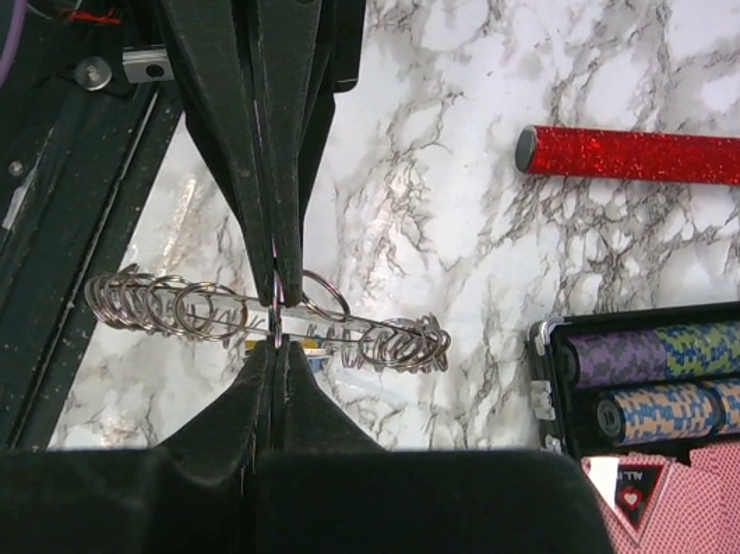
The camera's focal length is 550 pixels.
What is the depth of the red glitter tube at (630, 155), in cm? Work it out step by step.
Physical size ≈ 3.7 cm
Endpoints: (629, 179), (632, 133)
Size in pixels = √((632 - 629)² + (179 - 133)²) = 46 px
Depth = focal length · physical size / size in pixels = 550 · 3.7 / 46 = 44.2 cm
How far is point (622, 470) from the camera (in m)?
0.405
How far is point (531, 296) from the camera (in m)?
0.447
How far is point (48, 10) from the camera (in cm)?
46.7
